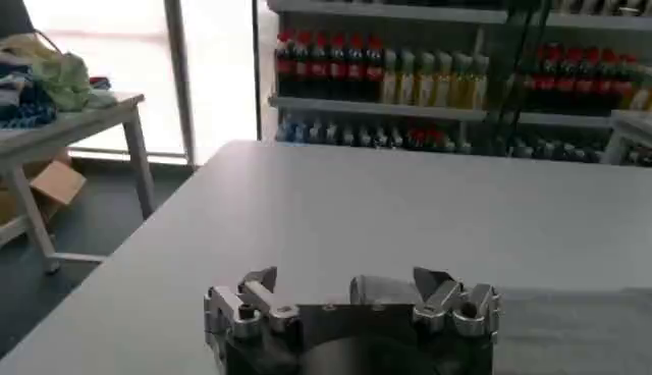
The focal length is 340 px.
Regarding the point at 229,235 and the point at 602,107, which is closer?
the point at 229,235

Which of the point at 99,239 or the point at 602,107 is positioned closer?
the point at 602,107

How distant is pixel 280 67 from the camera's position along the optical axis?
1.34m

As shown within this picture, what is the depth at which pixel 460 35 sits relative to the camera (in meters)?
1.57

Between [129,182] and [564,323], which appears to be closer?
[564,323]

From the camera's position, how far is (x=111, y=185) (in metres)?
2.12

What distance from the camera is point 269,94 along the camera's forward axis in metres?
1.42

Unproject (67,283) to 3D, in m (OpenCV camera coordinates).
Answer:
(-1.049, 0.372, 1.348)

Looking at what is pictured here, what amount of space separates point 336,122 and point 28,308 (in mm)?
1422

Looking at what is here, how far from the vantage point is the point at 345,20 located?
5.030 ft

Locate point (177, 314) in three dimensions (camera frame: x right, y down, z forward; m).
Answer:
(-0.130, 0.107, 0.292)

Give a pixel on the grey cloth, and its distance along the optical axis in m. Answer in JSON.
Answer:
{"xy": [581, 332], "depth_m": 0.291}

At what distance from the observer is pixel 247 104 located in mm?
2062

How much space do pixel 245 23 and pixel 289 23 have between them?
442 mm

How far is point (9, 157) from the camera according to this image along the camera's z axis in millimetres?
659

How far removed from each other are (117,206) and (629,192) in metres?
2.17

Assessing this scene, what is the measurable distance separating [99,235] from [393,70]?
5.242ft

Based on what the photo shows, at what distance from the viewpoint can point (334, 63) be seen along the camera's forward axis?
132.7cm
